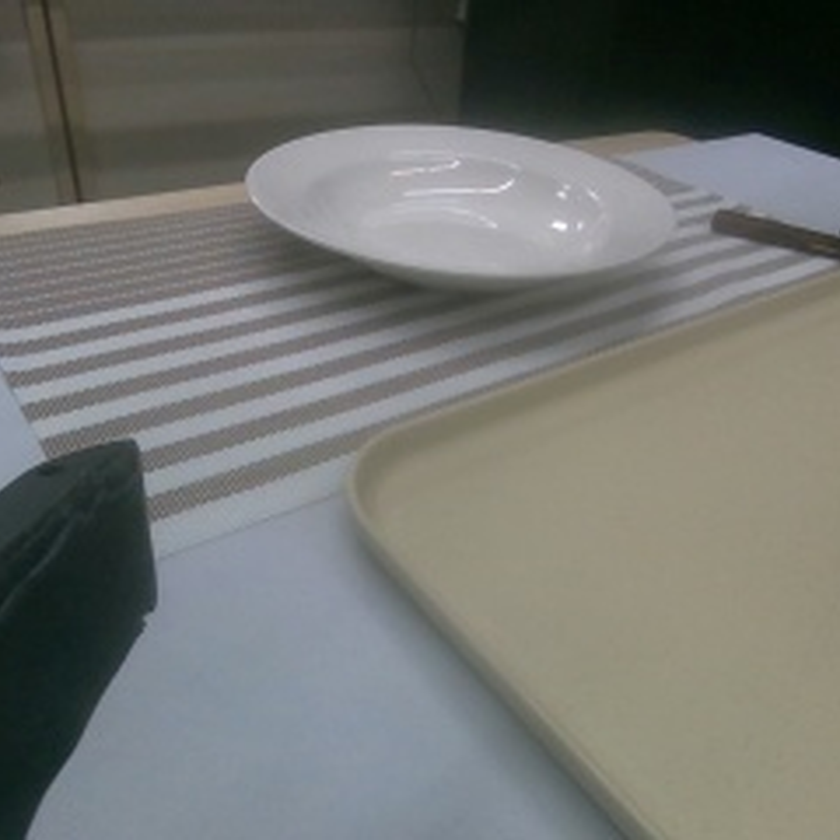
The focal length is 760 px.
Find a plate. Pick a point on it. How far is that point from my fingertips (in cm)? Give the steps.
Where the fingertips would meet: at (496, 463), depth ≈ 11.2 cm
Plate: at (467, 208), depth ≈ 43.0 cm
Forward = object depth - fingertip depth = 43.0 - 11.2 = 31.8 cm
Right of the fingertips ≈ 1.4 cm
Down from the fingertips ≈ -12.6 cm
Straight-line distance = √(forward² + right² + down²) = √(31.8² + 1.4² + (-12.6)²) = 34.2 cm
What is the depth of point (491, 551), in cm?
21.4
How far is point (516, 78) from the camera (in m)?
1.41
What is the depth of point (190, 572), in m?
0.20
